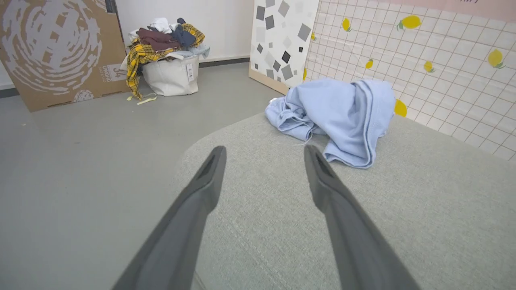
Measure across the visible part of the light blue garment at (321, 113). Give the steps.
Physical span ≈ 20.2 cm
Opposite edges: (272, 102), (387, 128)
Span in the image = √((387 - 272)² + (128 - 102)²) = 118 px
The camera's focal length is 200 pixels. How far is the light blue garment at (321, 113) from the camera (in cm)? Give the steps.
Depth = focal length × physical span / span in the image = 200 × 20.2 / 118 = 34.2 cm
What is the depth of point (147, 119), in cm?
103.7
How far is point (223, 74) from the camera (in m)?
1.617
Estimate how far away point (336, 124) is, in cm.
32.1
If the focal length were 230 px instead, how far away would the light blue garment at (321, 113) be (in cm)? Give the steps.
Depth = focal length × physical span / span in the image = 230 × 20.2 / 118 = 39.4 cm
